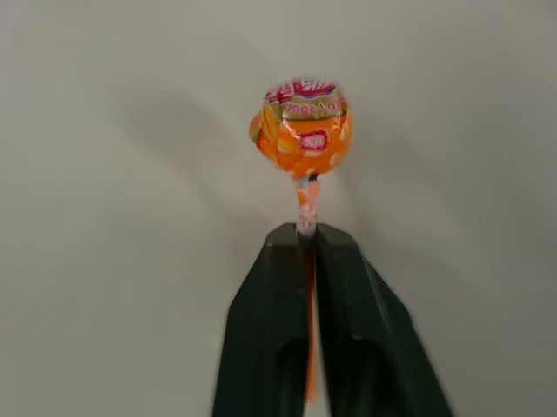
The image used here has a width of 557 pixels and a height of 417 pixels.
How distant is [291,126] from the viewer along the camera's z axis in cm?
8.6

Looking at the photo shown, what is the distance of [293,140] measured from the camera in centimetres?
8.6

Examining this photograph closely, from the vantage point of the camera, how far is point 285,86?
0.300 ft

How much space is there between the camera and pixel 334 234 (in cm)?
8.8

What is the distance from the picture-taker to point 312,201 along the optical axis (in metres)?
0.095

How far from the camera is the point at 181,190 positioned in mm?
120

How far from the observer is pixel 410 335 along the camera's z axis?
0.062 meters

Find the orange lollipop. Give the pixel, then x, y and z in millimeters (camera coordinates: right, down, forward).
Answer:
(302, 127), at (6, -21, 86)

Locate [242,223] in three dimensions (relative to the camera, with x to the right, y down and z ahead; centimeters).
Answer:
(-1.2, 0.5, 11.7)

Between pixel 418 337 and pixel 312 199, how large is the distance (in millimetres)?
45

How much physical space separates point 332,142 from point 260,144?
19 millimetres

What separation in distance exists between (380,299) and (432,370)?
15 mm

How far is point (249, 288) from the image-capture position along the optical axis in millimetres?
69

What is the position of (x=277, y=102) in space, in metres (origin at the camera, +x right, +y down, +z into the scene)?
(0.000, -0.028, 0.089)
